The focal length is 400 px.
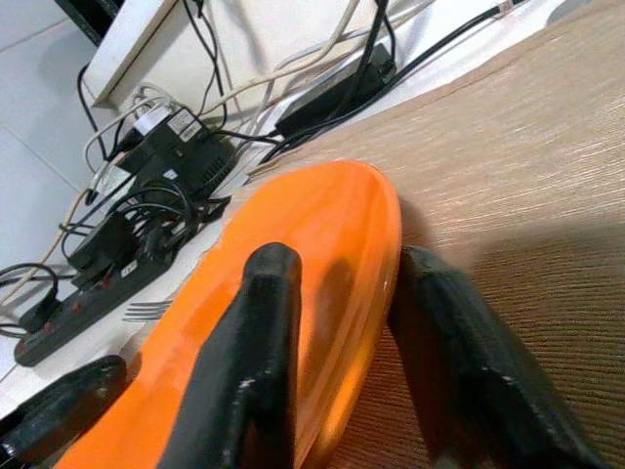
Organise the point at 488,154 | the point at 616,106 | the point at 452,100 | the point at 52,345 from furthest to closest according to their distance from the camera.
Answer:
the point at 52,345 > the point at 452,100 > the point at 488,154 > the point at 616,106

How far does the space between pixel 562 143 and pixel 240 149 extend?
48.4 centimetres

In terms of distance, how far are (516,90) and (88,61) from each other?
2.467 ft

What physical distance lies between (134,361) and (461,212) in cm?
24.1

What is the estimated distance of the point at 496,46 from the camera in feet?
0.919

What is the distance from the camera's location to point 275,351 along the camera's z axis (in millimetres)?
61

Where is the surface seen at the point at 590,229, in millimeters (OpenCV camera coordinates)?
(82, 0, 113)

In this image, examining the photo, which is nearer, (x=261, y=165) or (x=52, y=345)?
(x=261, y=165)

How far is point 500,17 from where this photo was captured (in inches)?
12.23

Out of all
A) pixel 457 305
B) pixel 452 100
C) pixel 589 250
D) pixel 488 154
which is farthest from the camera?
pixel 452 100

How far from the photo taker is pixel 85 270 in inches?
16.39

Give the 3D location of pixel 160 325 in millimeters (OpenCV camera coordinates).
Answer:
(-109, 70, 277)

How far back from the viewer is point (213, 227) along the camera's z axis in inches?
16.36

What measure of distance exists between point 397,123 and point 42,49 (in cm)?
68.5

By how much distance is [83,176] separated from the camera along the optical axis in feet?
2.170

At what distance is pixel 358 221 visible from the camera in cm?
15.8

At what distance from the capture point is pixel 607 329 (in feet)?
0.298

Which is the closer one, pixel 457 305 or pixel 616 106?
pixel 457 305

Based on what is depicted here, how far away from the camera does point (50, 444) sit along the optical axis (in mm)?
210

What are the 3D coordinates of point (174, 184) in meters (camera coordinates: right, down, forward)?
(-0.153, -0.049, 0.429)

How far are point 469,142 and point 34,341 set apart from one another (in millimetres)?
536

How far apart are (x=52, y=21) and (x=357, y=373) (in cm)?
84.8

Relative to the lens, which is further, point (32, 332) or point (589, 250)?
point (32, 332)
